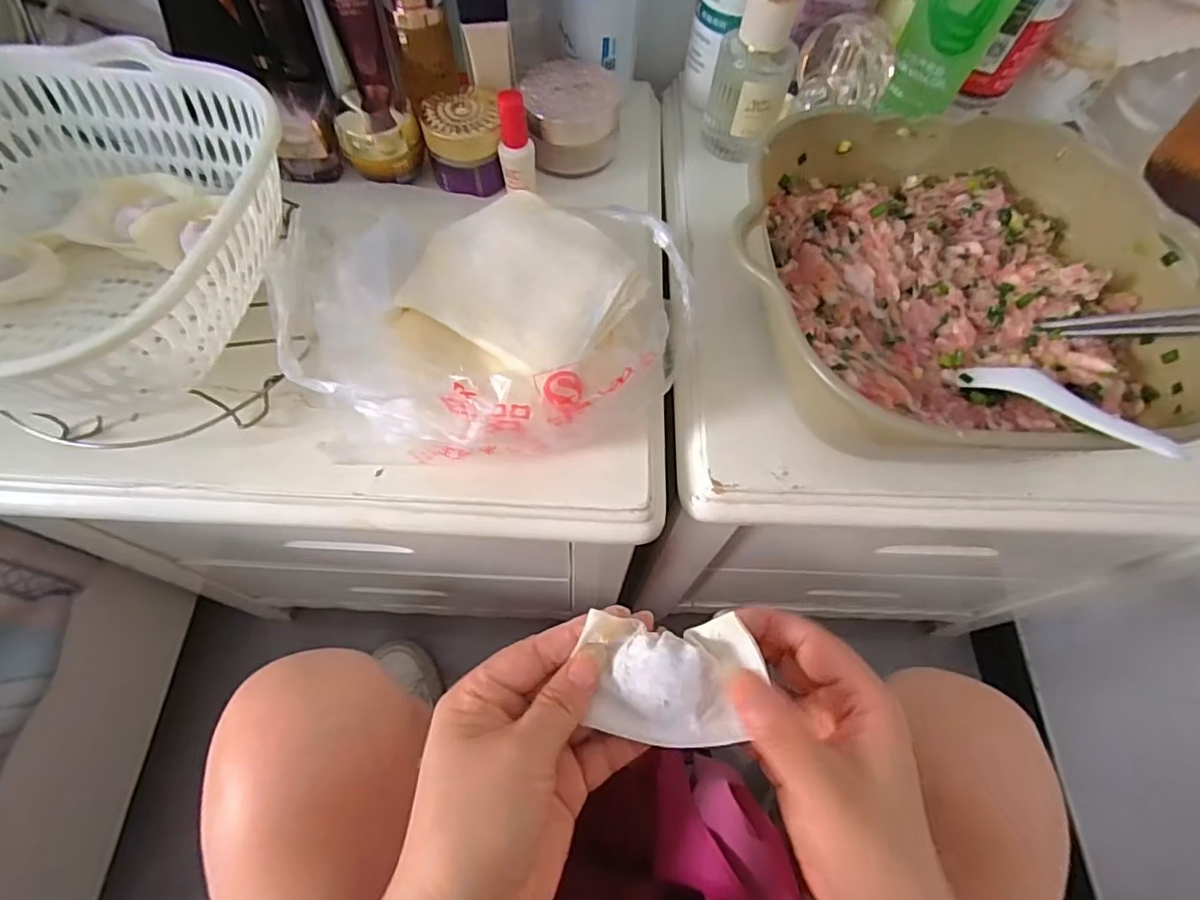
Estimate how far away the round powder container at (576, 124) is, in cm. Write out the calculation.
Edges: (569, 58), (569, 177)
True span: about 8.4 cm
Span in pixels = 177 - 58 = 119 px
Focal length: about 580 px
Depth = focal length * true span / span in pixels = 580 * 8.4 / 119 = 40.9 cm
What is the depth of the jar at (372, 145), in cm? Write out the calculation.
Edges: (344, 94), (414, 180)
True span: about 7.5 cm
Span in pixels = sqrt((414 - 344)^2 + (180 - 94)^2) = 111 px
Depth = focal length * true span / span in pixels = 580 * 7.5 / 111 = 39.2 cm
